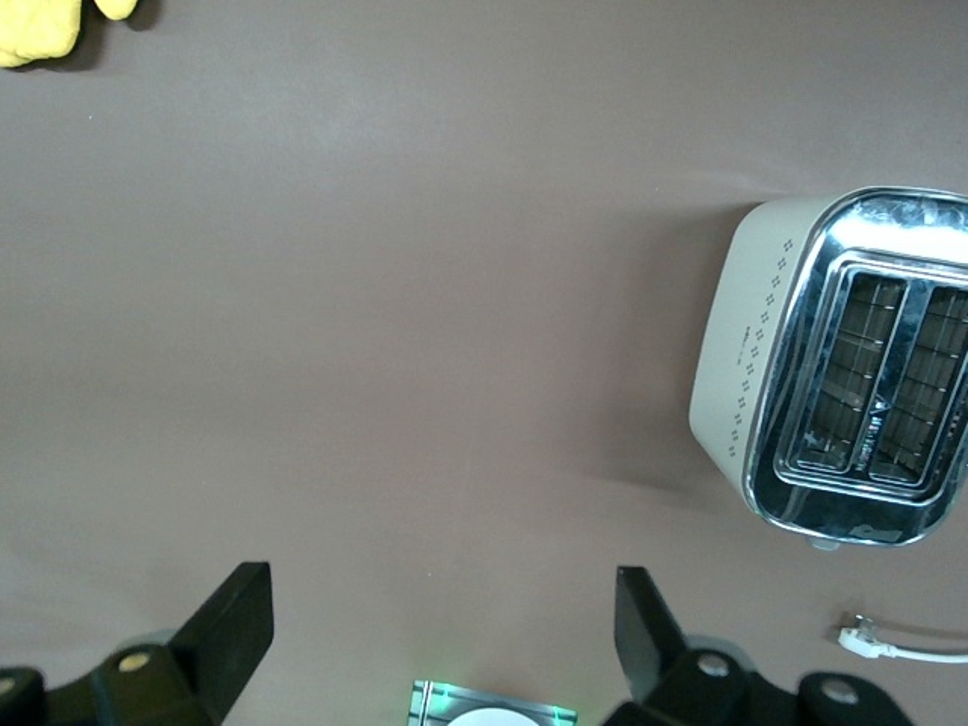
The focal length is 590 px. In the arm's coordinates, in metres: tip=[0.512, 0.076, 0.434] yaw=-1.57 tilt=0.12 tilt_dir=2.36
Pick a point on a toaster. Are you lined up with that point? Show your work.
Toaster: at (832, 386)
Where the gripper would land: (509, 338)
Offset right in the image ~ 0.244 m
Offset up in the image ~ -0.012 m
Image right, in the arm's axes = (cos(yaw), sin(yaw)) = (cos(-1.57), sin(-1.57)) = (0.001, -1.000)
Image up, in the arm's axes = (-sin(yaw), cos(yaw)) = (1.000, 0.001)
Move = offset right * image right + offset up * image up = 0.244 * (0.001, -1.000) + (-0.012) * (1.000, 0.001) = (-0.012, -0.244) m
Goal = tip + move = (0.512, 0.076) + (-0.012, -0.244) = (0.500, -0.168) m
Distance to move = sqrt((-0.012)**2 + (-0.244)**2) = 0.244 m
Lined up (within 0.02 m)? 0.244 >= 0.02, so no
